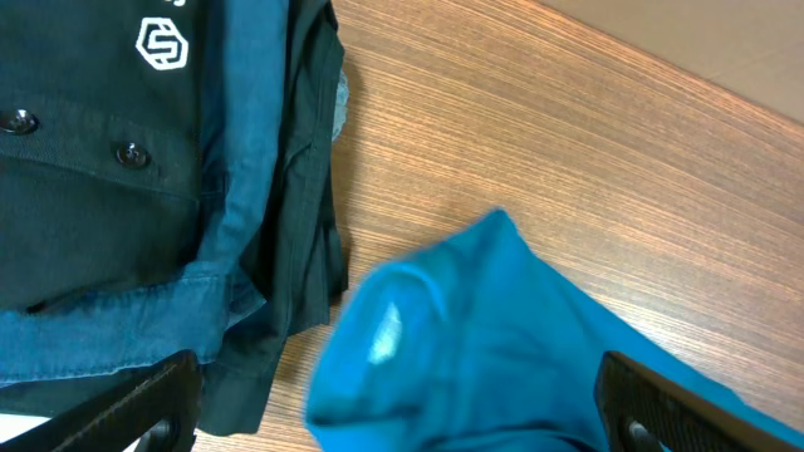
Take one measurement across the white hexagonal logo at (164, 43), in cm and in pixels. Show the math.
Physical size ≈ 2.2 cm
Edge pixels: (136, 43), (187, 43)
Size in pixels = 187 - 136 = 51 px
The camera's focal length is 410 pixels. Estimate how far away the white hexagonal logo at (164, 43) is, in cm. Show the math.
Depth = focal length × physical size / size in pixels = 410 × 2.2 / 51 = 17.7 cm
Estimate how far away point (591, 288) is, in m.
0.35
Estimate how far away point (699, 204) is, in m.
0.38
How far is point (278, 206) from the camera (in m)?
0.24
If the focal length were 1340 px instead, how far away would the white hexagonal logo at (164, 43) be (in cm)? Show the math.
Depth = focal length × physical size / size in pixels = 1340 × 2.2 / 51 = 57.8 cm
